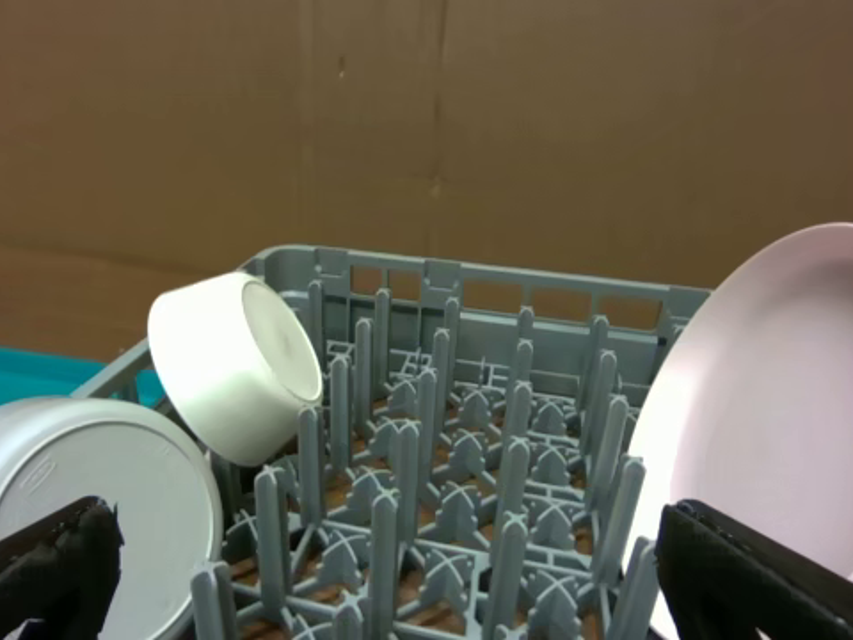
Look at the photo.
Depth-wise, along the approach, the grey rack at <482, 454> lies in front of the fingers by twenty-four centimetres.
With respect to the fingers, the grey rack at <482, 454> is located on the right.
